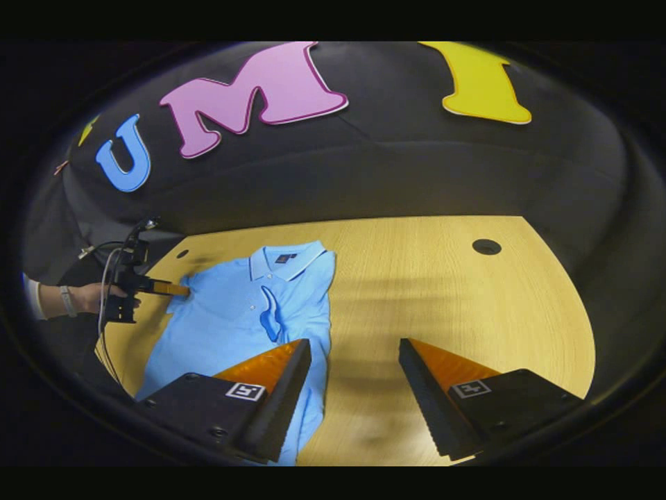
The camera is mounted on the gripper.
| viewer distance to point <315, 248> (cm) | 43 |
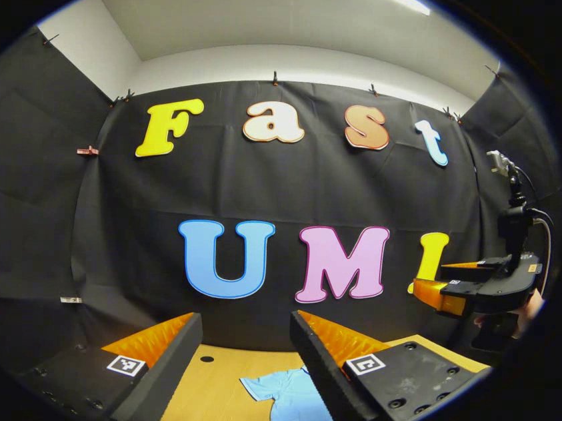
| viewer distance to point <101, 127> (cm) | 73 |
